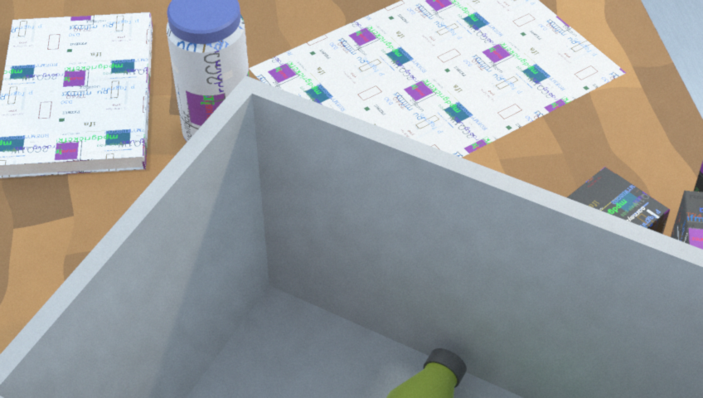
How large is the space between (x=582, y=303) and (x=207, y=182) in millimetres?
265

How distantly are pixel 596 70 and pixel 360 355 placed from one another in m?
0.403

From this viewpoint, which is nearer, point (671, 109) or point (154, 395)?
point (154, 395)

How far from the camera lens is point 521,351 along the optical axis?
887 millimetres

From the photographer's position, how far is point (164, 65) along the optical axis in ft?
3.878

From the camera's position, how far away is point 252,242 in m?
0.935

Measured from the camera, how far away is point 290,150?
2.823ft

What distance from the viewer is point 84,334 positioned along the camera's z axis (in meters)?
0.749

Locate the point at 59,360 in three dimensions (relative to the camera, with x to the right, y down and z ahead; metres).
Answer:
(-0.176, 0.097, 0.732)

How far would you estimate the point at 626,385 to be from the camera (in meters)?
0.854

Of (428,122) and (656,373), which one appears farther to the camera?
(428,122)

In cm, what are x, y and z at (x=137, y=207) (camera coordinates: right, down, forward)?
(-13.5, 0.5, 76.9)

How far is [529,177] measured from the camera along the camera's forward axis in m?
1.083

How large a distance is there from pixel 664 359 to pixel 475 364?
0.164 m

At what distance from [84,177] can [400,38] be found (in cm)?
34.1

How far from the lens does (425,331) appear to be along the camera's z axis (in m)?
0.932

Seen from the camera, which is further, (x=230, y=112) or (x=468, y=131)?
(x=468, y=131)

